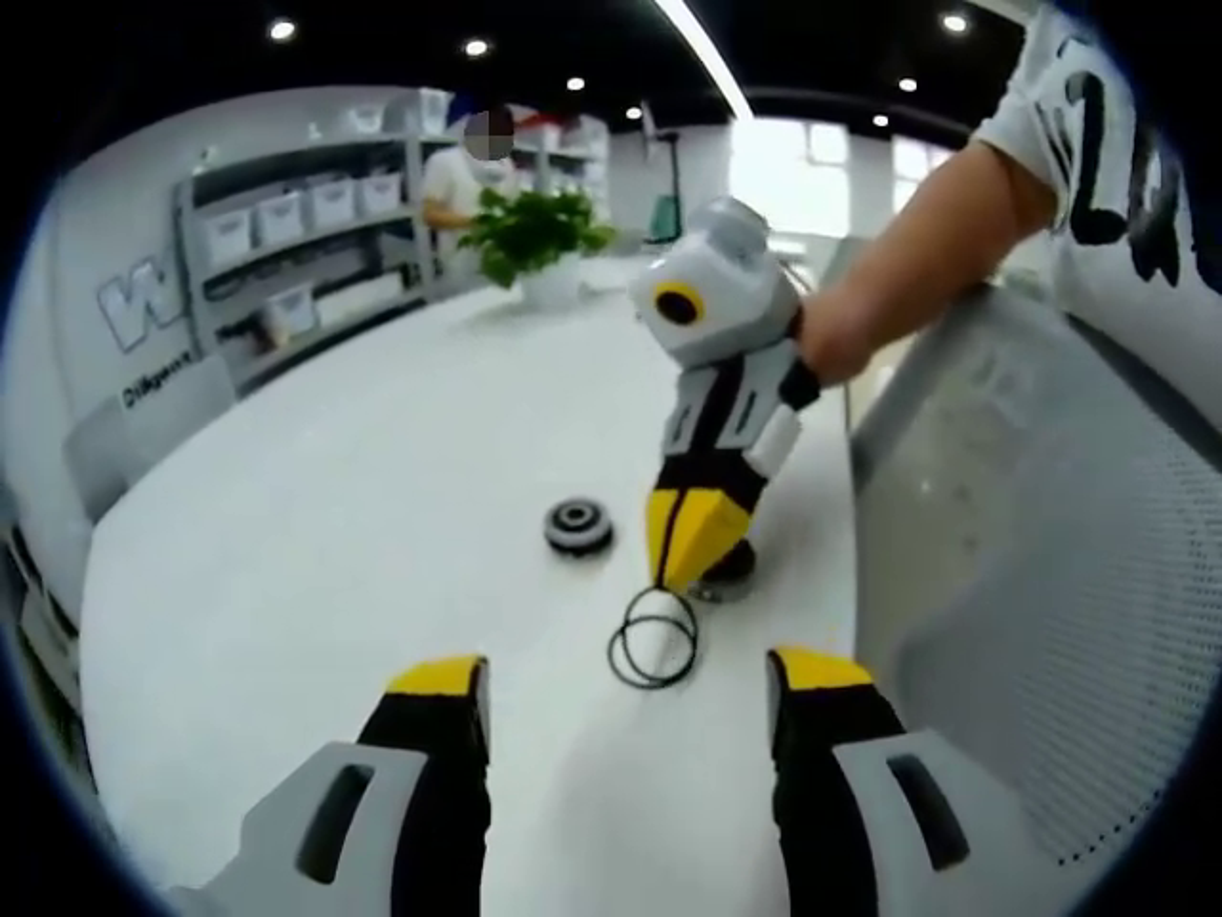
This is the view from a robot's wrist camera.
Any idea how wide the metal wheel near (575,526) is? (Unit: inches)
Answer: My estimate is 1.6 inches.
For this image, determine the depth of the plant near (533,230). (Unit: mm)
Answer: It's about 735 millimeters away.
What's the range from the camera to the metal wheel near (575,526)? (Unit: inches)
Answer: Looks like 9.4 inches.
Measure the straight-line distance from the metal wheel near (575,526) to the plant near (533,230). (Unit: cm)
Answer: Somewhere around 74.6 centimeters.
